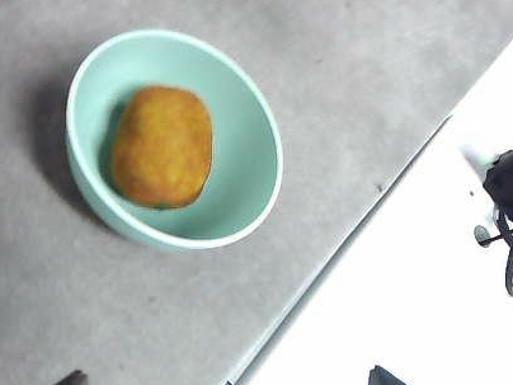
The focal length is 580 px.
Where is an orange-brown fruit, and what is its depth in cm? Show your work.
Location: (160, 145)
Edges: (161, 85), (161, 207)
Span in pixels = 207 - 85 = 122 px
Physical span: about 6.7 cm
Depth = focal length * physical span / span in pixels = 580 * 6.7 / 122 = 31.9 cm
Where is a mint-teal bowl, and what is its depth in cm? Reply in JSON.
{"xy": [240, 188], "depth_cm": 33.5}
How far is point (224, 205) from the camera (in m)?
0.334
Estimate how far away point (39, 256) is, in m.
0.300
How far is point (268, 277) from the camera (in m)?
0.366
